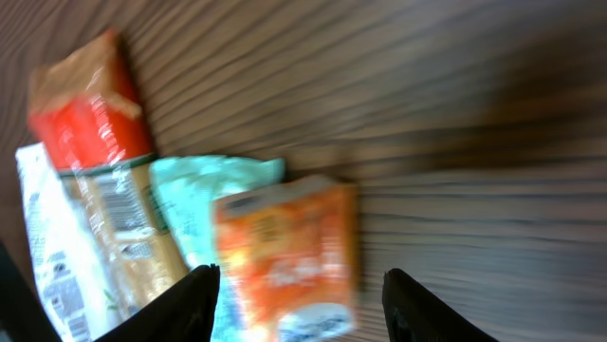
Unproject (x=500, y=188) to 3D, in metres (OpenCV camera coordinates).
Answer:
(0.072, 0.007, 0.110)

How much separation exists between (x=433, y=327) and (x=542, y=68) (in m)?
0.09

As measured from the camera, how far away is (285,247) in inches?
4.66

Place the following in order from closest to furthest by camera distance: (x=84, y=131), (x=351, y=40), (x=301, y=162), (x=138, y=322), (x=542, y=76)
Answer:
(x=138, y=322), (x=542, y=76), (x=351, y=40), (x=301, y=162), (x=84, y=131)

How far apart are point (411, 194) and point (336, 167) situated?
0.111 ft

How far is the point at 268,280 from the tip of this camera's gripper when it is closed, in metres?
0.03

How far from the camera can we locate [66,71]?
0.18 m

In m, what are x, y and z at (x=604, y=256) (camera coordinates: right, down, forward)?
(0.101, 0.029, 0.101)

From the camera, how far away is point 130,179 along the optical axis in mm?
185

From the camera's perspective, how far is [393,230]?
0.445 feet

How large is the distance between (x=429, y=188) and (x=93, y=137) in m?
0.18

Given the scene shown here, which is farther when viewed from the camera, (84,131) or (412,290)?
(84,131)

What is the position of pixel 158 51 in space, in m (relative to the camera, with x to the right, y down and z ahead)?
(-0.078, -0.065, 0.169)

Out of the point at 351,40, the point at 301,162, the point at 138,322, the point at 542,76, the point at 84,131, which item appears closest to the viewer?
the point at 138,322

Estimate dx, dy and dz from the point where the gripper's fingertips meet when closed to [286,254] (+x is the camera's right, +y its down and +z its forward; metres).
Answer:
(-0.005, -0.002, 0.025)

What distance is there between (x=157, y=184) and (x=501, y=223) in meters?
0.17

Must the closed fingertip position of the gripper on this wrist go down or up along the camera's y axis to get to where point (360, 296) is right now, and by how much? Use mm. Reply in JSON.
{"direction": "down", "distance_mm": 30}

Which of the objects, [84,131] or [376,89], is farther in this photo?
[84,131]

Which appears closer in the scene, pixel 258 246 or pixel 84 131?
pixel 258 246

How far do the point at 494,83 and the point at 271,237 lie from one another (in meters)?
0.09

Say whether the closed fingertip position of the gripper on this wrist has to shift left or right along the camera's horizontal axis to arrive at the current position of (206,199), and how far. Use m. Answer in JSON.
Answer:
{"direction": "left", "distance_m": 0.047}

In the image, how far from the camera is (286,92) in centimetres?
13.9

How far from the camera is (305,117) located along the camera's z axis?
0.14 m

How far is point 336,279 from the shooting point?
130 mm

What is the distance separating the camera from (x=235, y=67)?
0.15m

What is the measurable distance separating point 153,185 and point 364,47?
0.492ft

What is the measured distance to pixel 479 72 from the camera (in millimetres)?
101
